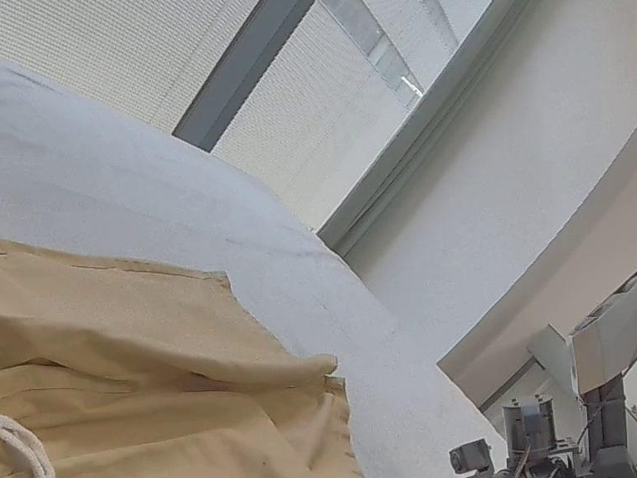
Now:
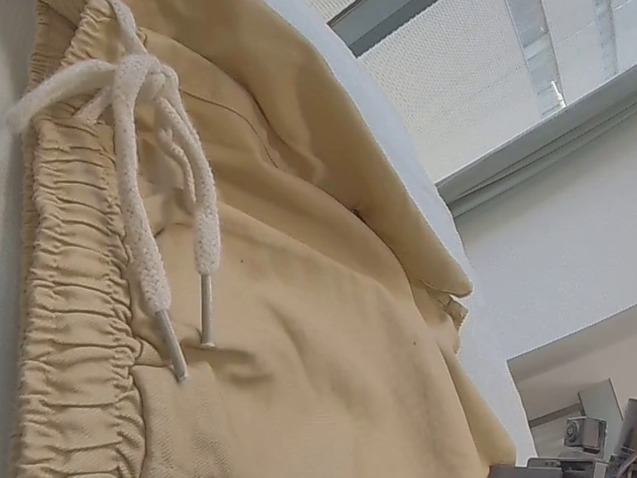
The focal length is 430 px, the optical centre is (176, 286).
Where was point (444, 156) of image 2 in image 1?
[325, 194]
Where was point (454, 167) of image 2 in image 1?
[336, 201]
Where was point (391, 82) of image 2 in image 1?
[253, 150]
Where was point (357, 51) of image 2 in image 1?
[212, 138]
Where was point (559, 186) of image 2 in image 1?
[434, 178]
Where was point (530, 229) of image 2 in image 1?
[424, 226]
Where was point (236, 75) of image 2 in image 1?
[48, 364]
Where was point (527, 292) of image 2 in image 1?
[443, 282]
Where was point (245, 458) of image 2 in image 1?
out of view
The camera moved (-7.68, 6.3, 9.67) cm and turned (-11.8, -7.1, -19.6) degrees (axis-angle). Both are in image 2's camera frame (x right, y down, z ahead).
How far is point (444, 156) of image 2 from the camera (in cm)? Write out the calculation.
Same point in image 1: (325, 194)
Lens distortion: too large to triangulate
Depth ≈ 173.0 cm
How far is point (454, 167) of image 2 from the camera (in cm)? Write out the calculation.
Same point in image 1: (336, 201)
Lens distortion: too large to triangulate
Depth ≈ 179.9 cm
